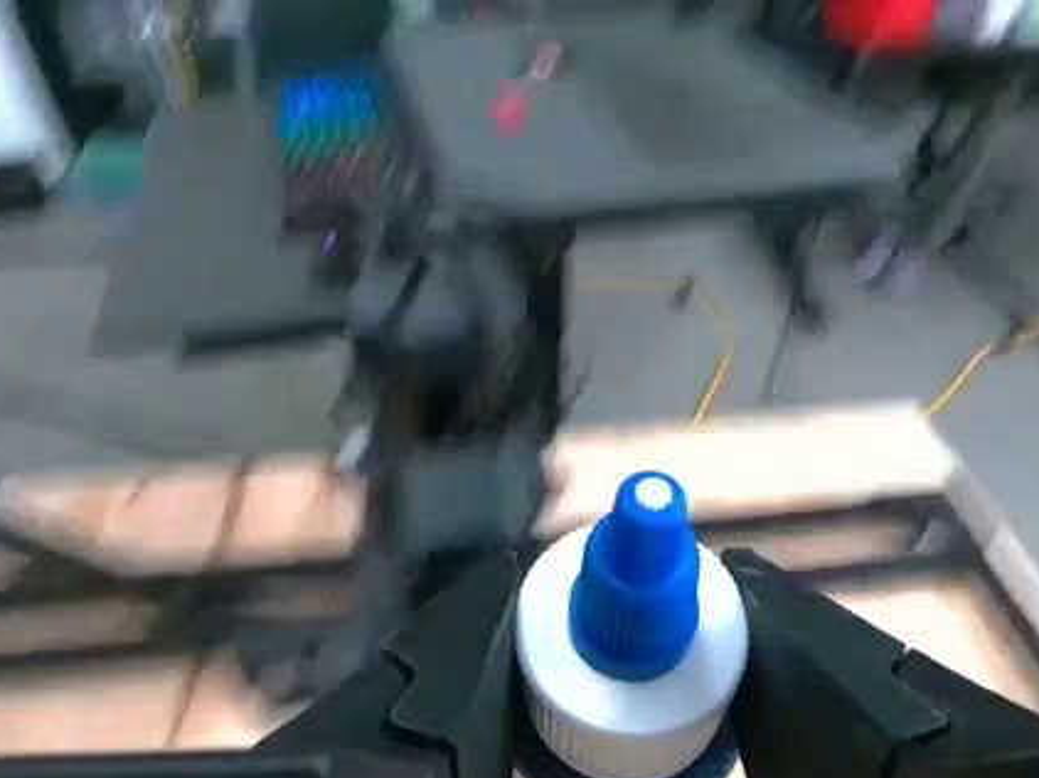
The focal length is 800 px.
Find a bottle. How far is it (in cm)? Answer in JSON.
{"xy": [629, 646], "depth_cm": 8.3}
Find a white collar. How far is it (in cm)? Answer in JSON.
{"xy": [562, 663], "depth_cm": 8.8}
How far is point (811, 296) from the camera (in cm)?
240.7
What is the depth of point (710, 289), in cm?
238.2
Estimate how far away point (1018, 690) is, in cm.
50.5
